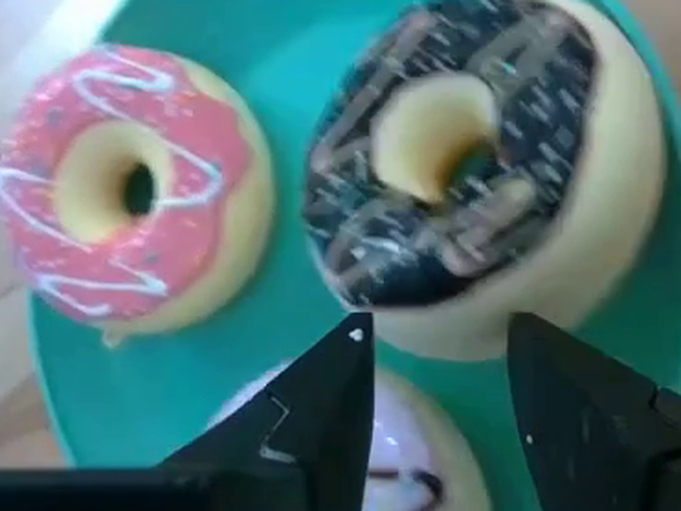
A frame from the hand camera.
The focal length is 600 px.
The picture puts the green plate located at (x=674, y=313) at a depth of 12 cm.
The picture puts point (x=318, y=311) at a depth of 17 cm.
Point (x=270, y=144) and point (x=28, y=429) differ in depth, and the closer of them is point (x=270, y=144).
Relative to the camera, point (x=153, y=460) sits at a depth of 20 cm.
